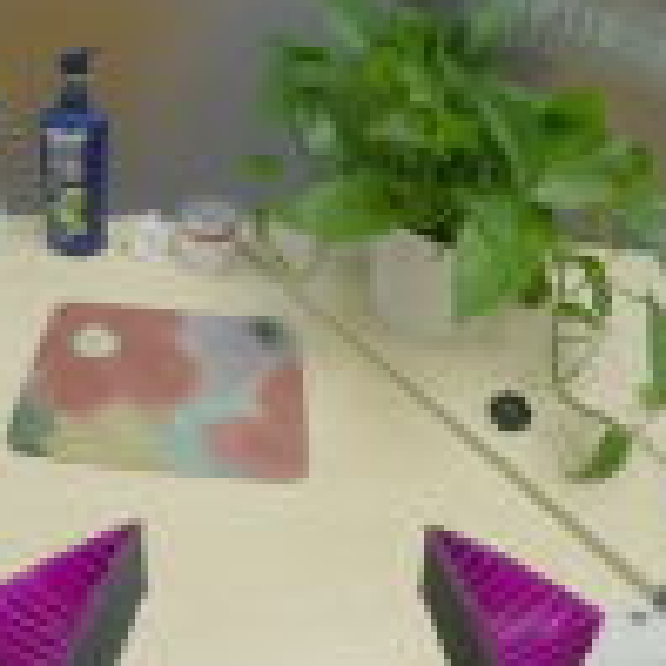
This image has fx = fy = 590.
Query: Who is nearer to the camera, the surface at [447, 326] or the surface at [252, 420]?
Result: The surface at [252, 420]
Query: What's the camera depth reading for the surface at [454, 151]?
Result: ~50 centimeters
Query: Find the depth of the surface at [339, 507].
Result: ~46 centimeters
Query: Is the camera more than 23 centimeters away from the surface at [581, 447]? Return a boolean.
Result: True
Query: Quick one: depth of the surface at [454, 622]?
Result: ~12 centimeters
